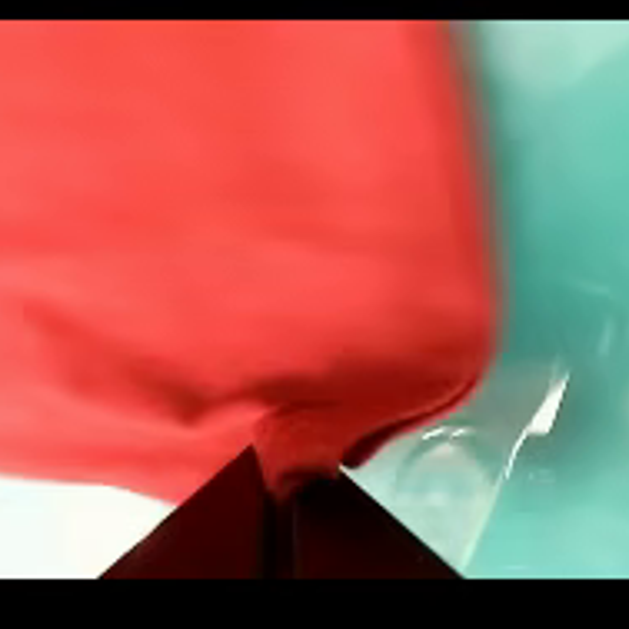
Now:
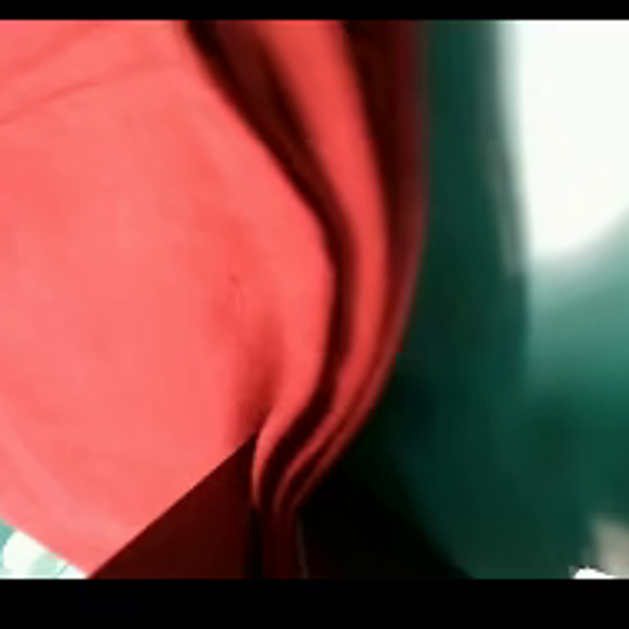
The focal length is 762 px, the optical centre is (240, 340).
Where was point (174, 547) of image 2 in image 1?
on the gripper
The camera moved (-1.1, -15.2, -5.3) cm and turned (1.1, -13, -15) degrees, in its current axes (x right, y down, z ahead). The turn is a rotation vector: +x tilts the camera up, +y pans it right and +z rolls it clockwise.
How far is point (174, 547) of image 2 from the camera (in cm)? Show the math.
In image 1: it moves with the camera, so can't triangulate
Depth by eye: about 11.4 cm
